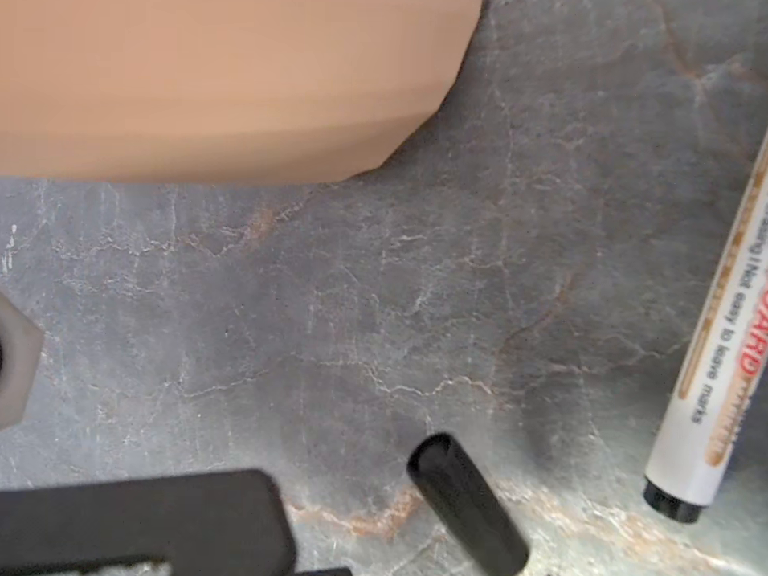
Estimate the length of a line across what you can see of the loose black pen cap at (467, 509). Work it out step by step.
Real size ≈ 1.7 cm
Opposite edges: (445, 526), (493, 491)
Apparent size = sqrt((493 - 445)^2 + (526 - 491)^2) = 59 px
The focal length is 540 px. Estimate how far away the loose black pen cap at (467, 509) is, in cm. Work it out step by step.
Distance from the camera = focal length * real size / apparent size = 540 * 1.7 / 59 = 15.6 cm
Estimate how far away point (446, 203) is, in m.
0.162
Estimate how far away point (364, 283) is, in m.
0.182
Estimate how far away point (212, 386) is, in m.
0.233
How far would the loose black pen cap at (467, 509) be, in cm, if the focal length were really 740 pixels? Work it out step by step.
Distance from the camera = focal length * real size / apparent size = 740 * 1.7 / 59 = 21.3 cm
